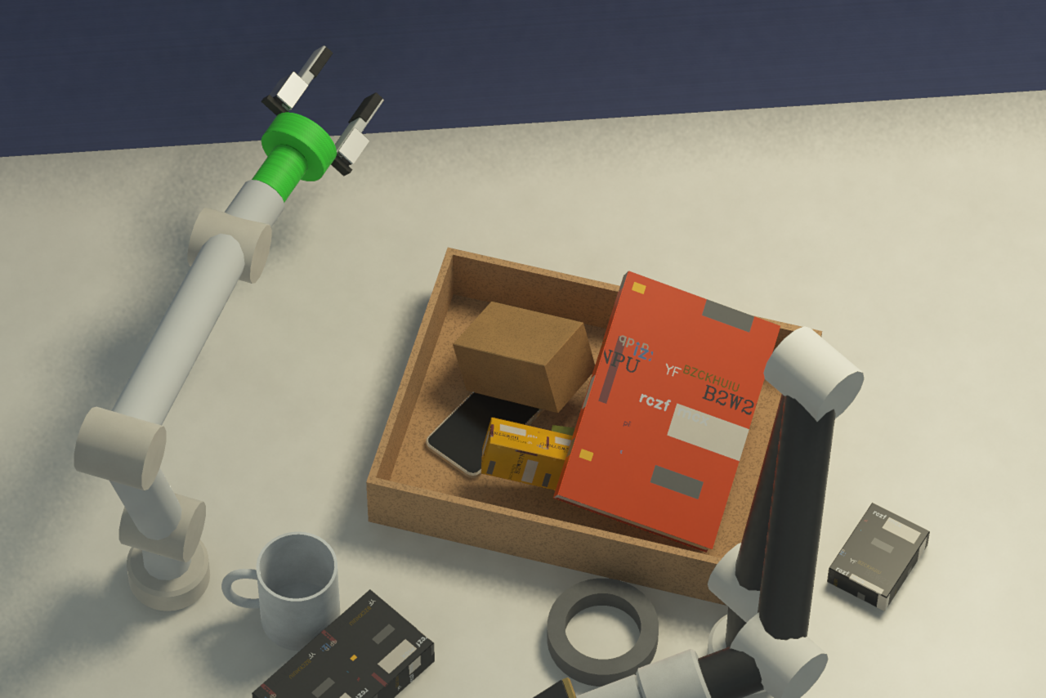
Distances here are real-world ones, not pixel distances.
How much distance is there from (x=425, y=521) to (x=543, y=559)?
12.5 cm

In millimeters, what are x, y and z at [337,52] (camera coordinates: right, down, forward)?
(-195, -312, 4376)

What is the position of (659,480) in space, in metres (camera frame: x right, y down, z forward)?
(0.137, 0.131, 4.154)

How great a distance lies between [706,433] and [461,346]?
27.3 centimetres

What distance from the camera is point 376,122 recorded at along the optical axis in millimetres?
4481

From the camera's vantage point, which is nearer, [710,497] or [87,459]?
[87,459]

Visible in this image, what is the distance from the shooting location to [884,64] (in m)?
4.472

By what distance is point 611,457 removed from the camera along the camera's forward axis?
13.609ft

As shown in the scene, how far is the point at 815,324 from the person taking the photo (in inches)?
171.58

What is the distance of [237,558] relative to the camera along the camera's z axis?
4.194m

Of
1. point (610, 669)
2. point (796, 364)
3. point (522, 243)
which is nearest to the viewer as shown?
point (796, 364)

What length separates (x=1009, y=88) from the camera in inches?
178.19

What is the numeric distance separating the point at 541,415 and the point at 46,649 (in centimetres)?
56.6

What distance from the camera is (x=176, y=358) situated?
13.060 feet

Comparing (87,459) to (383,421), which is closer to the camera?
(87,459)

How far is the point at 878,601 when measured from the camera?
13.628 feet

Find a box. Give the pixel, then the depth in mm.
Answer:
(525, 356), 4208 mm

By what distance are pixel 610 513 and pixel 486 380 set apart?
0.213 metres

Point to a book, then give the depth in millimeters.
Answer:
[667,412], 4169 millimeters
